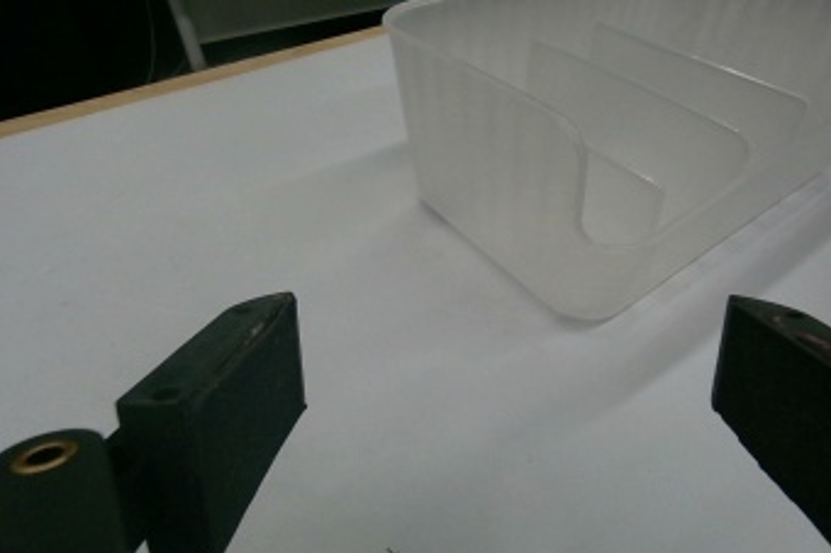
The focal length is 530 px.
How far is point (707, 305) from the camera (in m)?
0.233
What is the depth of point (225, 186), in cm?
29.3
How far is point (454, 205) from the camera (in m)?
0.248
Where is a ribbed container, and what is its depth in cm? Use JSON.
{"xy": [620, 120], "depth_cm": 25.4}
